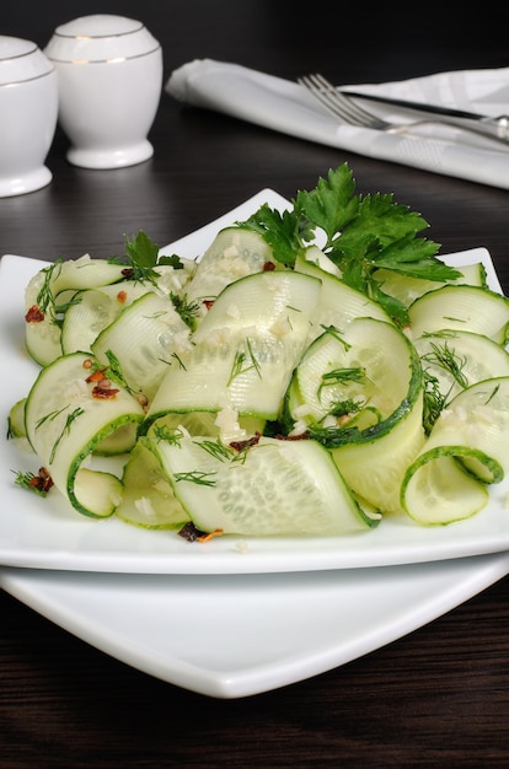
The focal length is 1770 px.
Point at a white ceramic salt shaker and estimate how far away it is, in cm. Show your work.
Location: (107, 89)
Opposite edges: (101, 14), (112, 167)
Size in pixels = sqrt((112 - 101)^2 + (167 - 14)^2) = 153 px
Actual size ≈ 7.8 cm
Depth = focal length * actual size / size in pixels = 1770 * 7.8 / 153 = 90.2 cm
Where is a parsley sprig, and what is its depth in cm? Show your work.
Location: (354, 237)
Opposite edges: (263, 205), (457, 274)
Size in pixels = sqrt((457 - 263)^2 + (274 - 205)^2) = 206 px
Actual size ≈ 7.4 cm
Depth = focal length * actual size / size in pixels = 1770 * 7.4 / 206 = 63.6 cm
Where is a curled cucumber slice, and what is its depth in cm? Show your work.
Location: (78, 430)
Opposite edges: (64, 355), (92, 516)
Size in pixels = sqrt((92 - 64)^2 + (516 - 355)^2) = 163 px
Actual size ≈ 5.3 cm
Depth = focal length * actual size / size in pixels = 1770 * 5.3 / 163 = 57.6 cm
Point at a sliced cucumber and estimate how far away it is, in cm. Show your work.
Location: (262, 488)
Opposite edges: (161, 463), (378, 517)
Size in pixels = sqrt((378 - 161)^2 + (517 - 463)^2) = 224 px
Actual size ≈ 6.9 cm
Depth = focal length * actual size / size in pixels = 1770 * 6.9 / 224 = 54.5 cm
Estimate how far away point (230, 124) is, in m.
1.02
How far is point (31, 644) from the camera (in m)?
0.54
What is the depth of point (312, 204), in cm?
63.8
